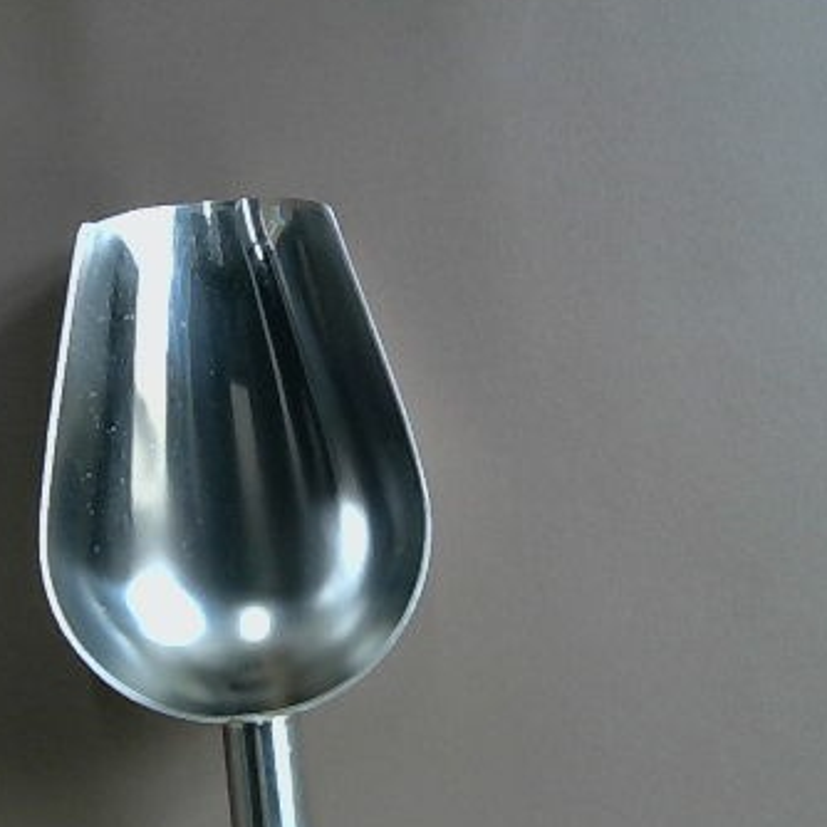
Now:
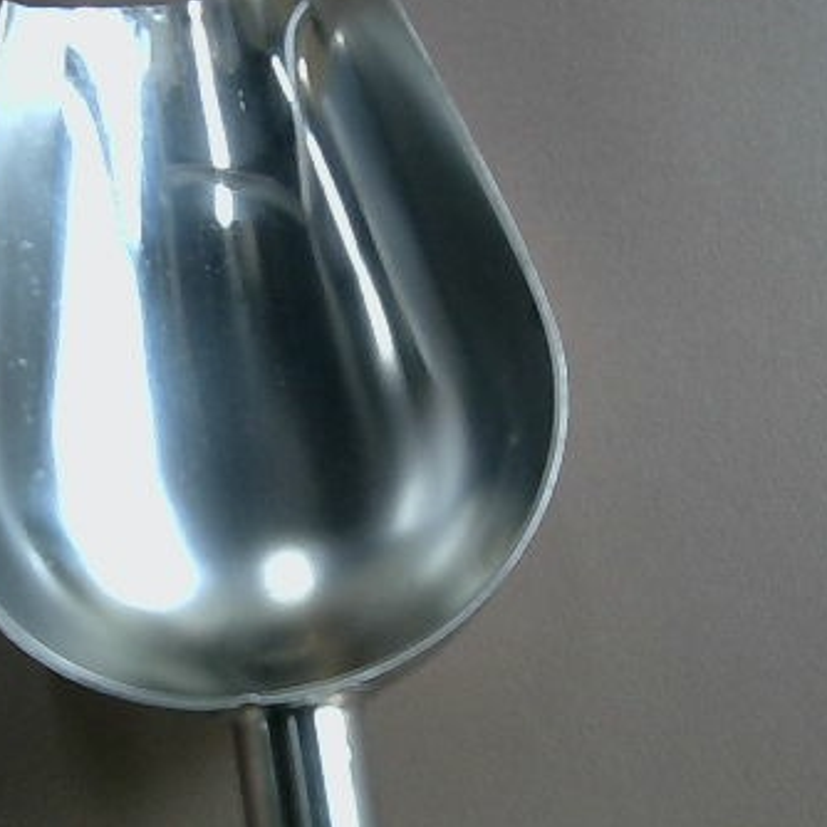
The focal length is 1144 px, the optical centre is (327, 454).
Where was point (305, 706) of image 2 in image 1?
[266, 723]
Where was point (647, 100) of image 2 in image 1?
[507, 306]
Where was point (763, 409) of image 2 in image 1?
[559, 524]
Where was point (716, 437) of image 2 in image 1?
[528, 539]
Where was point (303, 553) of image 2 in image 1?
[264, 610]
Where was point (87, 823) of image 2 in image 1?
[109, 762]
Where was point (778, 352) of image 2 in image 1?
[573, 487]
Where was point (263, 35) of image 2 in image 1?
[254, 249]
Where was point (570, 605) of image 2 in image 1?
[426, 642]
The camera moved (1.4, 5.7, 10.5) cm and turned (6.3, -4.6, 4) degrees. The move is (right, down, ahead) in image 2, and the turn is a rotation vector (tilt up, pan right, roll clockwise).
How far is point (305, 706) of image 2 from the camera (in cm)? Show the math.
In image 1: (266, 723)
Lens distortion: small
Without the rotation = (266, 723) rotated by (-6.3, 4.6, -4) degrees = (381, 860)
Shift in y = 860 - 706 = 154 px
Pixels from centre = 860 - 454 = 406 px
Depth = (focal length × move down - pixels from centre × move ahead) / shift = (1144 × 5.7 - 406 × 10.5) / 154 = (6520.8 - 4263) / 154 = 2257.8 / 154 = 14.7 cm
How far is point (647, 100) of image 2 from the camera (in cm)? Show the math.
In image 1: (507, 306)
Lens distortion: small
Without the rotation = (507, 306) rotated by (-6.3, 4.6, -4) degrees = (594, 416)
Shift in y = 416 - 100 = 316 px
Pixels from centre = 416 - 454 = -38 px
Depth = (focal length × move down - pixels from centre × move ahead) / shift = (1144 × 5.7 - (-38) × 10.5) / 316 = (6520.8 - (-399)) / 316 = 6919.8 / 316 = 21.9 cm
